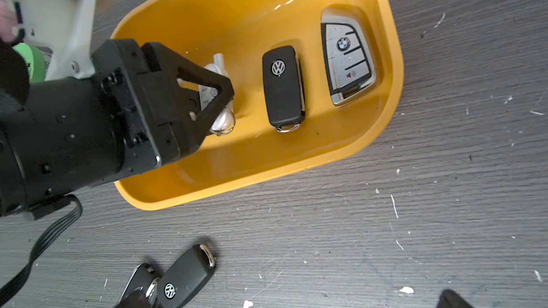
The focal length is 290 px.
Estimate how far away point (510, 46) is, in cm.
20.1
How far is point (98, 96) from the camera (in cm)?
15.2
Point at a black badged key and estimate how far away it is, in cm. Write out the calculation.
Location: (190, 271)
Opposite edges: (159, 304), (211, 252)
Size in pixels = sqrt((211 - 159)^2 + (304 - 252)^2) = 74 px
Actual size ≈ 7.2 cm
Depth = focal length * actual size / size in pixels = 290 * 7.2 / 74 = 28.2 cm
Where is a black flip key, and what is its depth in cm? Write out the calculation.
Location: (280, 62)
Opposite edges: (277, 48), (289, 131)
Size in pixels = sqrt((289 - 277)^2 + (131 - 48)^2) = 84 px
Actual size ≈ 6.7 cm
Depth = focal length * actual size / size in pixels = 290 * 6.7 / 84 = 23.1 cm
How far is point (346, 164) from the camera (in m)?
0.238
